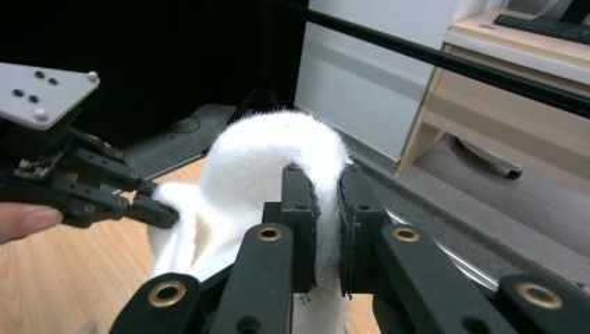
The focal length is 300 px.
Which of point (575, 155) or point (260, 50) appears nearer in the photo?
point (575, 155)

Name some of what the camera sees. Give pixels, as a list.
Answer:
- hat [265, 159]

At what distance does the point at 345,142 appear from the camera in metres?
1.71

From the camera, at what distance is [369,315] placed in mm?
391

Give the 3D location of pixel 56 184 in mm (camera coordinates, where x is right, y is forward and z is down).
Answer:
(-163, 205, 12)

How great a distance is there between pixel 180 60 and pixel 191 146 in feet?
1.46

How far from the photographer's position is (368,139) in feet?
5.27

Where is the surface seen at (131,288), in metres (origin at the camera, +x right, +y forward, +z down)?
(-0.212, 0.391, 0.159)

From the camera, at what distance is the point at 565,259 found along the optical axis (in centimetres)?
123.1

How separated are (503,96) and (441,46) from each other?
292 millimetres

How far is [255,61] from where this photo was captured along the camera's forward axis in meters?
1.47

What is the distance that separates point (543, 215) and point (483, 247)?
17.04 inches

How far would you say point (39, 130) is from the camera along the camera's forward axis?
18.1cm

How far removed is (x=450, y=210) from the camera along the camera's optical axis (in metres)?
1.39

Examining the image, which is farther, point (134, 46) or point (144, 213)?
point (134, 46)

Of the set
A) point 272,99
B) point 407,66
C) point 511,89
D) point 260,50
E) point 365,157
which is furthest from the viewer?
point 365,157

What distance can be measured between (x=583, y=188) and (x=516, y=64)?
0.51 m

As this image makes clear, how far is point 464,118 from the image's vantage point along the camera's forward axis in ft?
4.08
